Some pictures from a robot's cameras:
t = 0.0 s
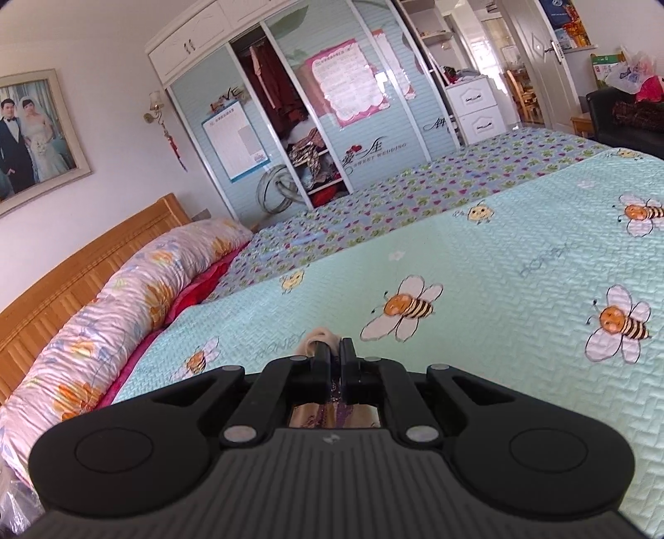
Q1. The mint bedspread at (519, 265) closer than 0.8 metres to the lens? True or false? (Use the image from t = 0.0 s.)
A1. true

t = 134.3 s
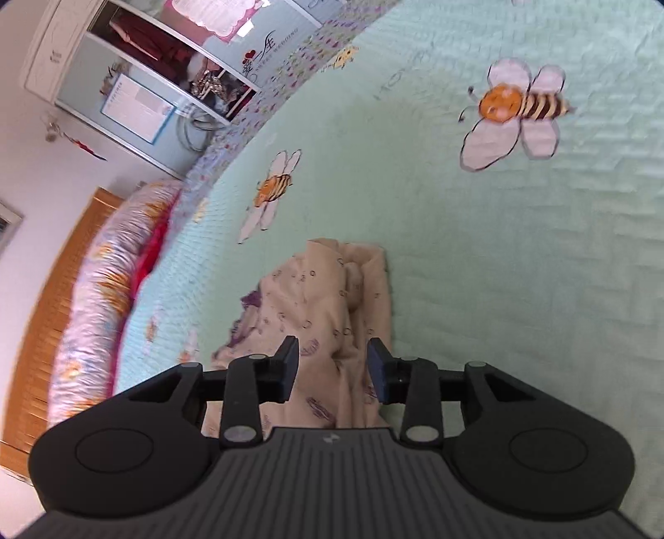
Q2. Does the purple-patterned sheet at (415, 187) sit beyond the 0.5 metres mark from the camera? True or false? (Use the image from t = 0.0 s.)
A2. true

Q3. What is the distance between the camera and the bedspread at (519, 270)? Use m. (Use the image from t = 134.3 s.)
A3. About 0.15 metres from the camera.

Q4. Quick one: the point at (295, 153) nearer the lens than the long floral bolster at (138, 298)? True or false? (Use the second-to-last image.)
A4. false

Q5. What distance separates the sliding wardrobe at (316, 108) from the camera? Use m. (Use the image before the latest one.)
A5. 2.13 metres, roughly.

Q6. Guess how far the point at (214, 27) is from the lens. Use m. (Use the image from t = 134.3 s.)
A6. Its depth is about 1.55 metres.

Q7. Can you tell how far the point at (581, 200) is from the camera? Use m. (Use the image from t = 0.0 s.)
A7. I'd say 0.54 metres.

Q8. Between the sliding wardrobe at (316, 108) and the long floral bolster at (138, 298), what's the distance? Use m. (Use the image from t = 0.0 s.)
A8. Roughly 1.88 metres.

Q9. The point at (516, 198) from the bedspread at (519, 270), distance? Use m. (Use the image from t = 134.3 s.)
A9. It's about 0.05 metres.

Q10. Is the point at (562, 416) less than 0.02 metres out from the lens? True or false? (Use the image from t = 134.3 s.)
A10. false

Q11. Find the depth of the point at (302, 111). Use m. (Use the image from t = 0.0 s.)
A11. About 2.29 metres from the camera.

